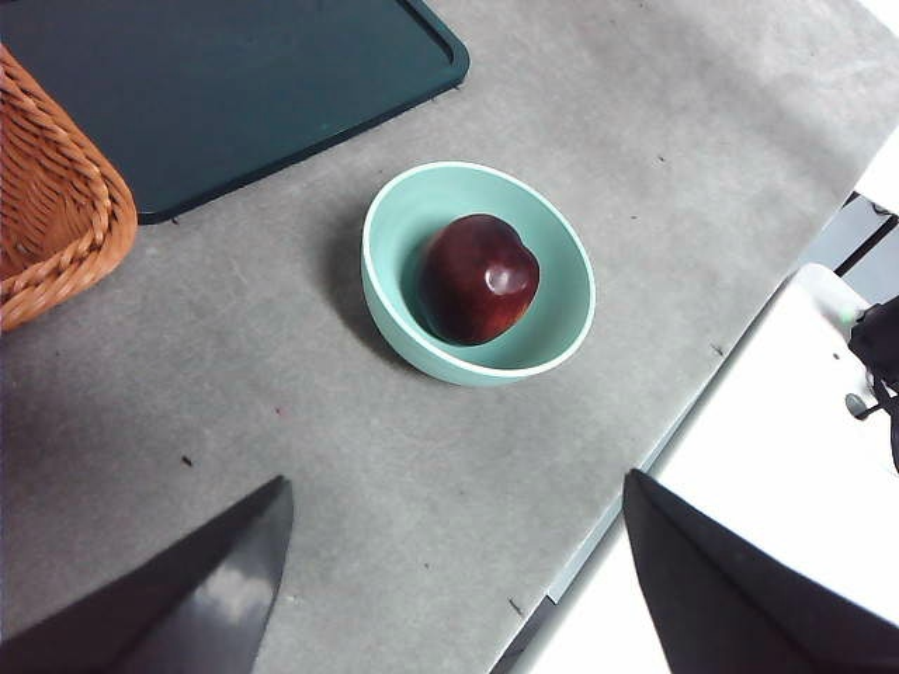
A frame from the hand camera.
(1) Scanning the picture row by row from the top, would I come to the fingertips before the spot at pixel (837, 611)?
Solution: yes
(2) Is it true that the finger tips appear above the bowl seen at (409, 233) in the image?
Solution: no
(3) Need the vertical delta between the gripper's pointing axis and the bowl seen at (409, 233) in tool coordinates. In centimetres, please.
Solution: up 0.2 cm
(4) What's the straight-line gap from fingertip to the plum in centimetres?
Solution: 19.3 cm
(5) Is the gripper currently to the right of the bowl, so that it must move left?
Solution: yes
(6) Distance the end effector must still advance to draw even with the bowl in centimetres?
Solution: 24.4 cm
